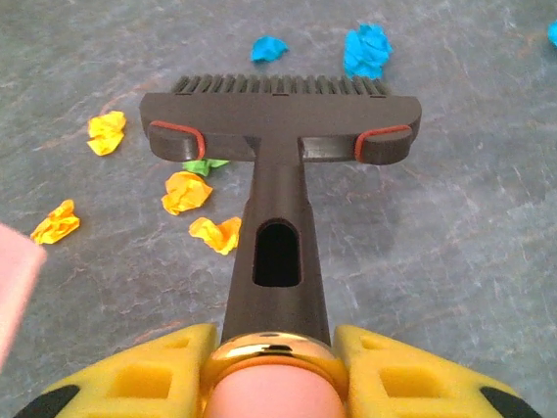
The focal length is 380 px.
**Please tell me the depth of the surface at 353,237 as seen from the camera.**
33.3 cm

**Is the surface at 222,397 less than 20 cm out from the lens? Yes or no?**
yes

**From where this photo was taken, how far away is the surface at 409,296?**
31.1 cm

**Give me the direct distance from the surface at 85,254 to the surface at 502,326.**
39.1 cm

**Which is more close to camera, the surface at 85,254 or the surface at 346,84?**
the surface at 346,84

